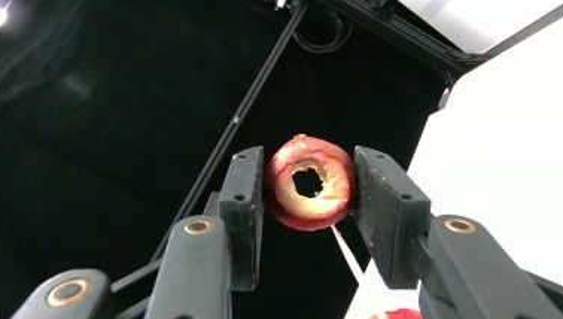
Input: Which is closer to where the photo was taken from, the surface at (414, 100) or the surface at (179, 119)?
Options: the surface at (414, 100) | the surface at (179, 119)
Output: the surface at (179, 119)
Input: Which is closer to where the photo was taken from, the surface at (61, 124) or the surface at (374, 15)?
Options: the surface at (374, 15) | the surface at (61, 124)
Output: the surface at (61, 124)
Input: Which is closer to where the photo was taken from, the surface at (434, 173) or the surface at (24, 11)?
Options: the surface at (434, 173) | the surface at (24, 11)
Output: the surface at (434, 173)
